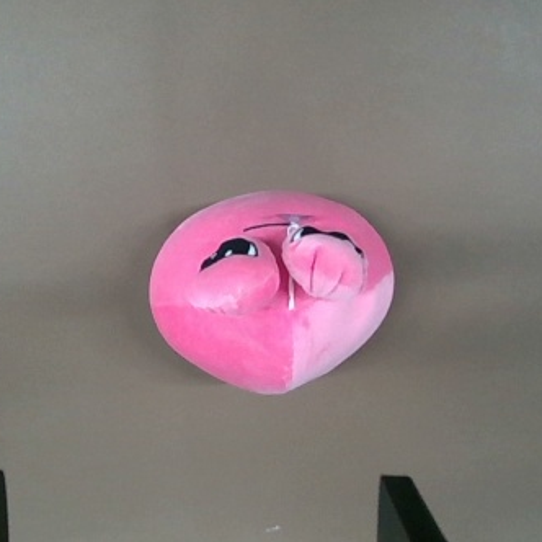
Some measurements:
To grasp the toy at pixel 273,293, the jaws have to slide right.
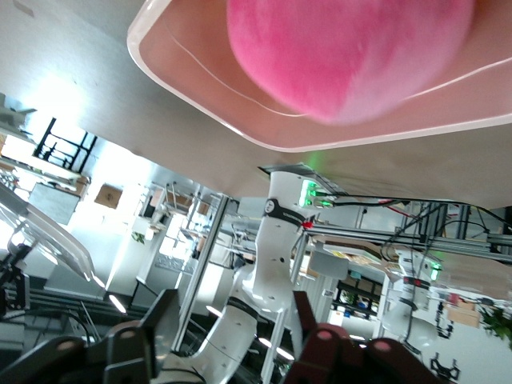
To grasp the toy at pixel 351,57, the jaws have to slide right.
